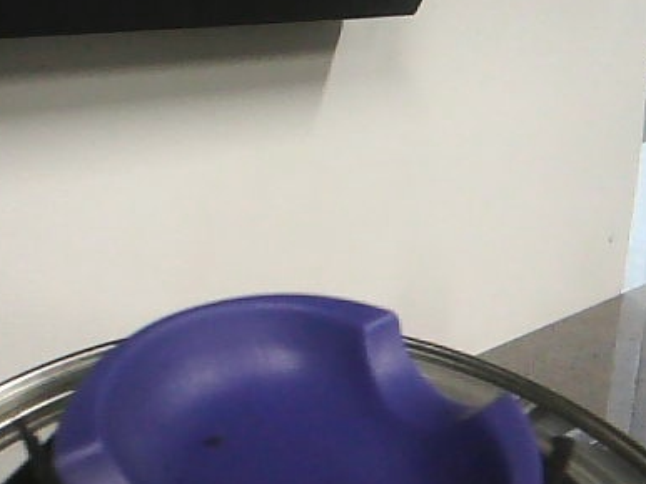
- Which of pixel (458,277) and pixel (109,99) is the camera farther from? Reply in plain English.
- Pixel (458,277).
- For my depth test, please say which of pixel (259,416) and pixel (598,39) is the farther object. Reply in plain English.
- Pixel (598,39), by depth.
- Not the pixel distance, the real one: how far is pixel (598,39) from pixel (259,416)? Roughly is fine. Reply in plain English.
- The distance is about 67 cm.
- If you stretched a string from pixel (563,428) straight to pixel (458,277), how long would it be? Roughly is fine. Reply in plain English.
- Estimated: 50 cm.
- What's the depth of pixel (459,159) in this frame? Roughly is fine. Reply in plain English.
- Roughly 64 cm from the viewpoint.
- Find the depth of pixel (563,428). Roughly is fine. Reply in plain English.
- Maybe 19 cm.
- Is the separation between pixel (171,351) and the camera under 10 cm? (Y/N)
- N.
